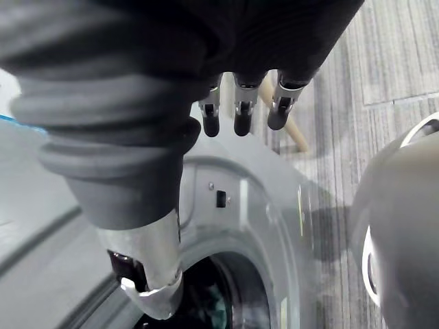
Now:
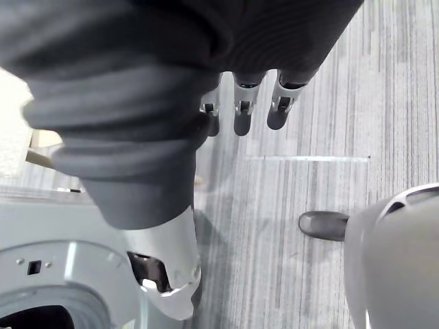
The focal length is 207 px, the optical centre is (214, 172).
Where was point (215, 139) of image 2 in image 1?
[316, 96]
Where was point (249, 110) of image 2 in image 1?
on the gripper
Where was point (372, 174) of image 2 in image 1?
out of view
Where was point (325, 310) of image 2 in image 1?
out of view
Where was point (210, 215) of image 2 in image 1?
[325, 184]
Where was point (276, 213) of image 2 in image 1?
hidden
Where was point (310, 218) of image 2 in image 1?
out of view
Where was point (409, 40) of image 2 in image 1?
out of view
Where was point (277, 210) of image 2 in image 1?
hidden
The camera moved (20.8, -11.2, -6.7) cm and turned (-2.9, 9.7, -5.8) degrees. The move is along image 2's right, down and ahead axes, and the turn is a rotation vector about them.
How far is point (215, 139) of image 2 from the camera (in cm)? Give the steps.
In image 1: (316, 96)
Lens distortion: small
With the camera's turn undone = (316, 96) rotated by (2.9, -9.7, 5.8) degrees = (284, 98)
Parallax in x = 284 − 215 = 69 px
Pixels from centre = 284 − 214 = 70 px
Depth = (focal length × move right − pixels from centre × move ahead) / parallax = (207 × 20.8 − 70 × (-6.7)) / 69 = (4305.6 − (-469)) / 69 = 4774.6 / 69 = 69.2 cm
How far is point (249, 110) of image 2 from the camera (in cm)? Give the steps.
In image 1: it moves with the camera, so can't triangulate
Depth by eye ≈ 17.2 cm
